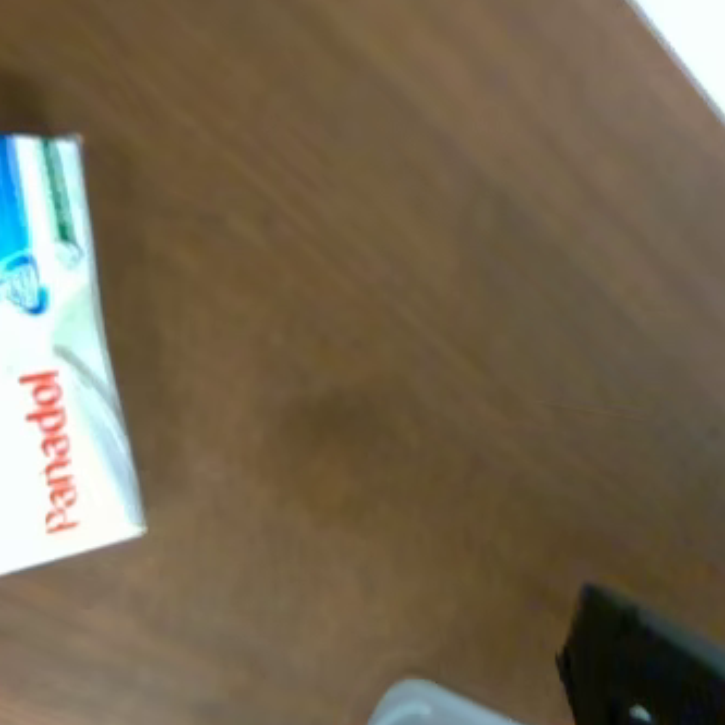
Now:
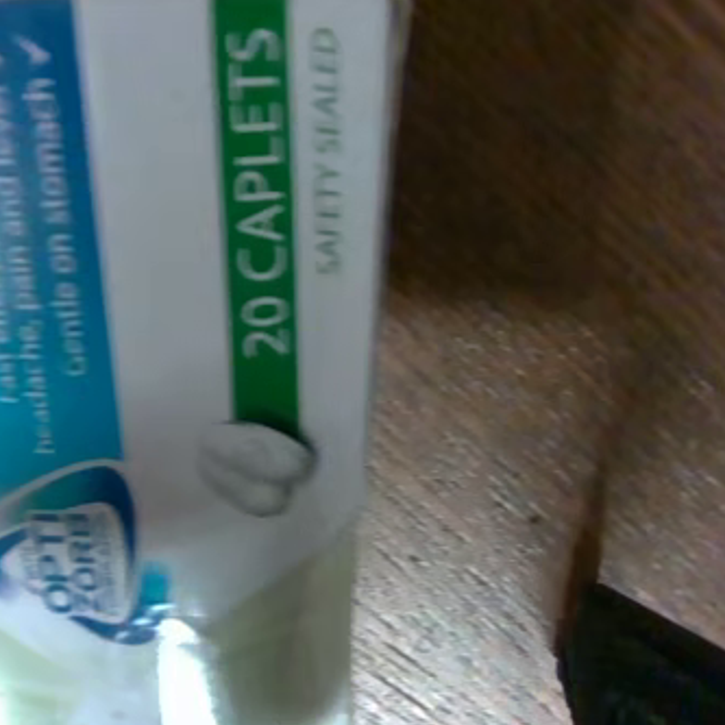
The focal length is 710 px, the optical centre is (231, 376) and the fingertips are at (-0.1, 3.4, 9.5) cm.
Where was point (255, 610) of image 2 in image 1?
[75, 304]
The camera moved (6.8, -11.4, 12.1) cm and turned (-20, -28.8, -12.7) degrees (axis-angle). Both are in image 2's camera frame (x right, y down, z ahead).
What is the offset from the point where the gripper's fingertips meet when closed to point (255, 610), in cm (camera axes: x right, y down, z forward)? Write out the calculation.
Same point in image 1: (75, 304)
Lens distortion: small
With the camera's turn undone = (75, 304) rotated by (20, 28.8, 12.7) degrees = (499, 29)
Disparity in y = 29 − 610 = -581 px
Pixels from centre = 29 − 376 = -347 px
Depth = (focal length × move down − pixels from centre × move ahead) ÷ disparity = (710 × (-11.4) − (-347) × 12.1) ÷ (-581) = (-8094 − (-4198.7)) ÷ (-581) = -3895.3 ÷ (-581) = 6.7 cm
Right of the camera = (x − centre x) × depth ÷ focal length = (255 − 231) × 6.7 ÷ 710 = 0.2 cm
Down from the camera = (y − centre y) × depth ÷ focal length = (610 − 376) × 6.7 ÷ 710 = 2.2 cm
From the fingertips = (right, down, depth) − fingertips = (0.2, 2.2, 6.7) − (-0.1, 3.4, 9.5) = (0.3, -1.2, -2.8) cm
Between the fingers? no
